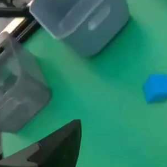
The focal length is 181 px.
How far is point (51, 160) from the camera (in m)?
0.07
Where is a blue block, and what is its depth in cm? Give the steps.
Location: (158, 88)
Edges: (156, 74), (161, 101)
Size in pixels = √((161 − 156)² + (101 − 74)²) = 27 px
Real size ≈ 3.7 cm
Depth = focal length × real size / size in pixels = 181 × 3.7 / 27 = 24.8 cm
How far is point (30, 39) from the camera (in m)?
0.49
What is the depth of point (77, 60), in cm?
35.9
